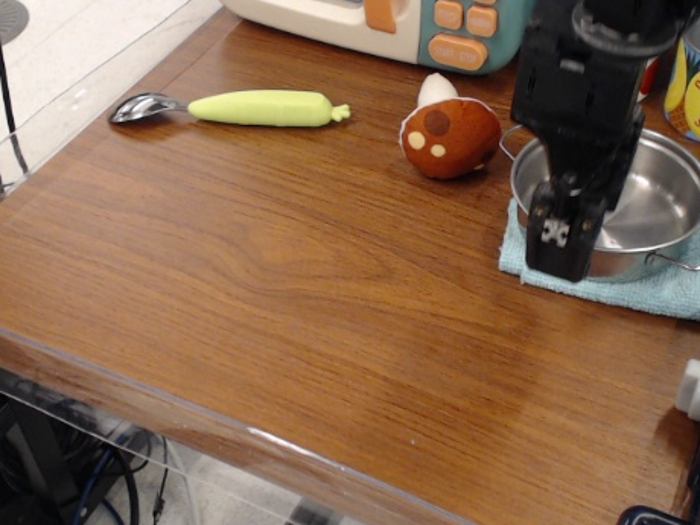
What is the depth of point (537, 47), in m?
0.36
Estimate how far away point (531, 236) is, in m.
0.39
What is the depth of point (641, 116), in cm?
41.6
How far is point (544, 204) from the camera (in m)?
0.37
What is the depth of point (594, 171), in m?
0.36
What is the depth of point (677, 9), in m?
0.34
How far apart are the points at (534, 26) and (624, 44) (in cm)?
3.6
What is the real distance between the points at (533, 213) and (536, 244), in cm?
2.4
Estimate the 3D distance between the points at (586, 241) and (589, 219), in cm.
1.1
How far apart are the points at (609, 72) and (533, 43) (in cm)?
3.1
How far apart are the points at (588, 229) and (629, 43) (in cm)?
7.4
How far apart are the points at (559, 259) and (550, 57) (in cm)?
8.8
